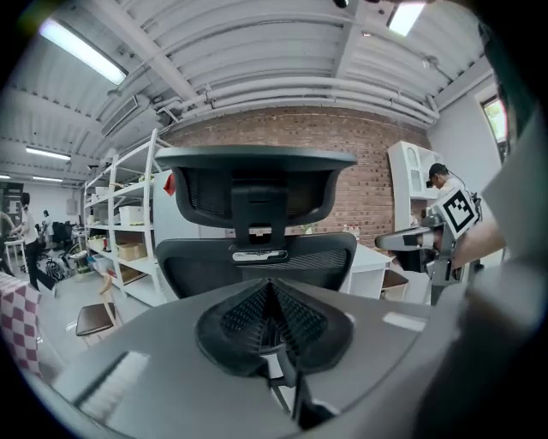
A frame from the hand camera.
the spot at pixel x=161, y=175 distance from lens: 37.5 inches.
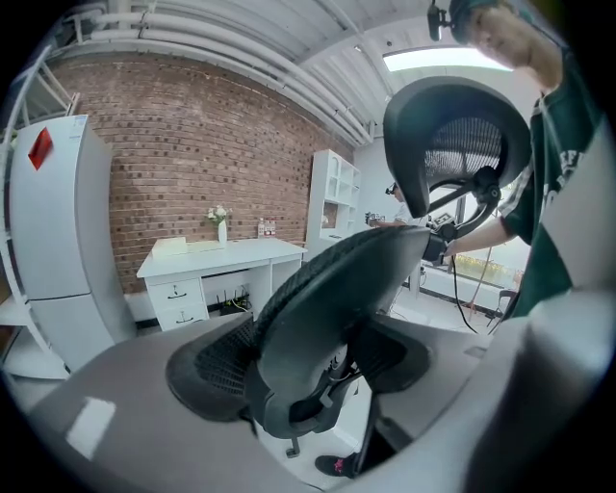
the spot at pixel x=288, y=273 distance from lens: 53.7 inches.
